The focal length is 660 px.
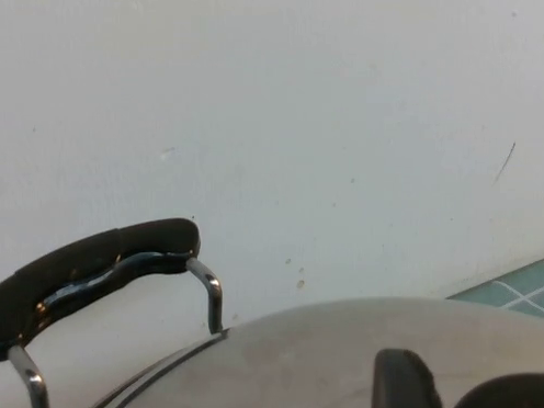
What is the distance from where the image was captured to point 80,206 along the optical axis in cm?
27.2

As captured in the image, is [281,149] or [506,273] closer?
[281,149]

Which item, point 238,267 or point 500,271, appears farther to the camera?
point 500,271

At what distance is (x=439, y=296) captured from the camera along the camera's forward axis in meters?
0.442

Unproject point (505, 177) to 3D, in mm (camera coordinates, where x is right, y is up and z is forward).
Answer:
(144, 16, 416)

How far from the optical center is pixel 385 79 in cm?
32.9

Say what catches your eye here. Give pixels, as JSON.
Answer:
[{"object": "lid", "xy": [272, 403]}]

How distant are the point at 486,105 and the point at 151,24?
0.685 feet

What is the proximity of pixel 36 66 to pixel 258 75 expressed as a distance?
0.305 ft

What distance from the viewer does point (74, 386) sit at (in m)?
0.329

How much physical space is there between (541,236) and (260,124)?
0.843 ft

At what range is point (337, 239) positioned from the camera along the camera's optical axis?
367mm

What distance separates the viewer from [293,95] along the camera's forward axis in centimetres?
30.3

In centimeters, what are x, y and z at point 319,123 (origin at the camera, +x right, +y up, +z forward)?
(2.3, 3.9, 32.0)

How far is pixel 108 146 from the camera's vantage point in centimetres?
26.5

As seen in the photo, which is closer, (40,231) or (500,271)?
(40,231)

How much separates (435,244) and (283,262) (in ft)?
0.374

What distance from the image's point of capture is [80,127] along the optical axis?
10.04 inches
